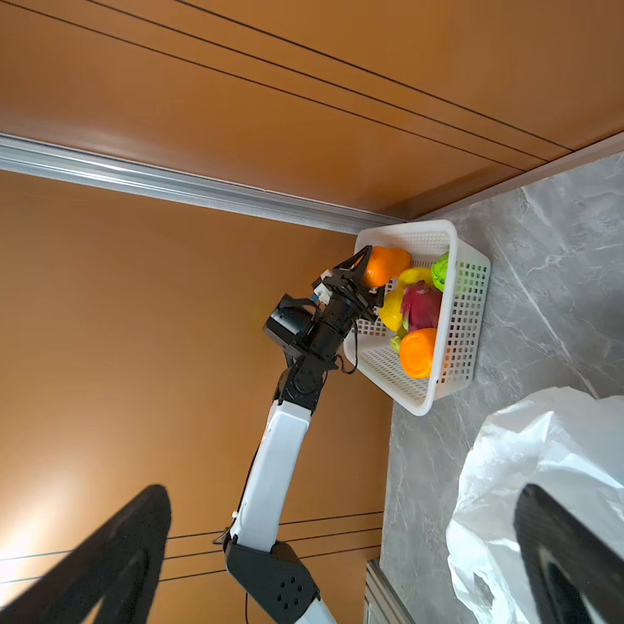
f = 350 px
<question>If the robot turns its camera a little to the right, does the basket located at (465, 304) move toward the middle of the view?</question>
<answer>Yes.</answer>
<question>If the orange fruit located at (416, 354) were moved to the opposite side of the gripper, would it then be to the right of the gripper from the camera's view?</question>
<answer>No.</answer>
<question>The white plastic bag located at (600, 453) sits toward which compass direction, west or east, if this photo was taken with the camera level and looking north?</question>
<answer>East.</answer>
